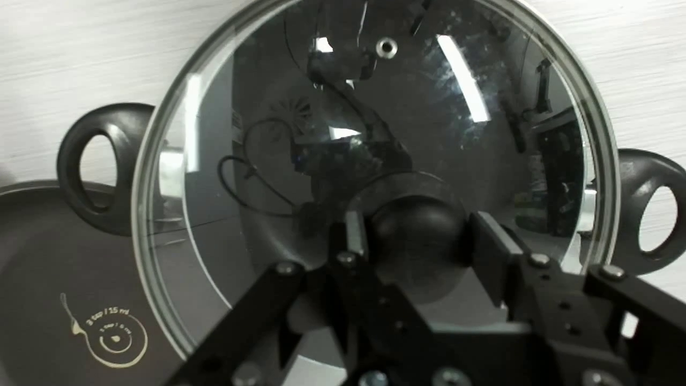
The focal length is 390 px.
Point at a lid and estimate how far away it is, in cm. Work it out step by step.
Position in the image: (358, 103)
Opposite edges: (133, 197), (598, 97)
Span in the image = √((598 - 133)² + (197 - 97)²) = 476 px
Actual span ≈ 25.1 cm
Depth = focal length · actual span / span in the image = 390 · 25.1 / 476 = 20.6 cm
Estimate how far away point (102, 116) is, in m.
0.230
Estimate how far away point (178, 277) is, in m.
0.211
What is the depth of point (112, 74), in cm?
32.6
